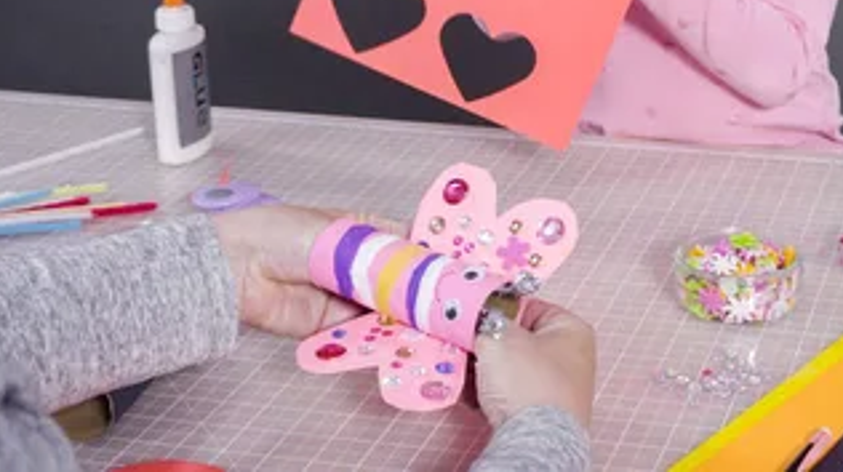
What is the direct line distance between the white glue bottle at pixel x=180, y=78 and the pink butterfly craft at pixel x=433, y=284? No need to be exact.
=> Approx. 0.3 m.
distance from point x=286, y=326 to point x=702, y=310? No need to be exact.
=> Approx. 0.2 m.
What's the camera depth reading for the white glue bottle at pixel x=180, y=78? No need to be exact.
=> Approx. 1.5 m.
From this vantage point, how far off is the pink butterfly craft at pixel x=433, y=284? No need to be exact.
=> Approx. 1.2 m.
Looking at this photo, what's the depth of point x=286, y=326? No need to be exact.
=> Approx. 1.3 m.
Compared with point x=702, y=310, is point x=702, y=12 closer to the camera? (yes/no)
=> No.
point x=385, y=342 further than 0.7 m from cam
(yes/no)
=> Yes.
